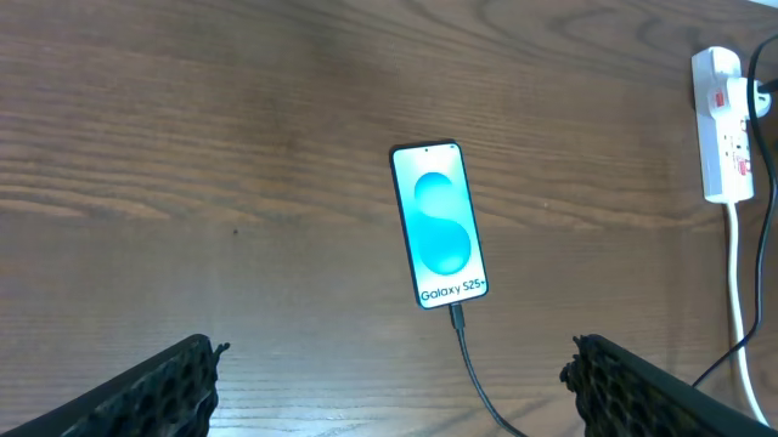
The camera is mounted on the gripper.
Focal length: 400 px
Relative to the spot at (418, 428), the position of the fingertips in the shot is higher.
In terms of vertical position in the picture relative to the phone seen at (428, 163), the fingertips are further down.
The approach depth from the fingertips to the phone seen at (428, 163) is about 30.5 centimetres.
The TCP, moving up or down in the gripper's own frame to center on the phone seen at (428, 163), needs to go 5.1 centimetres down.
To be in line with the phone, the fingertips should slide 3.6 centimetres to the right.
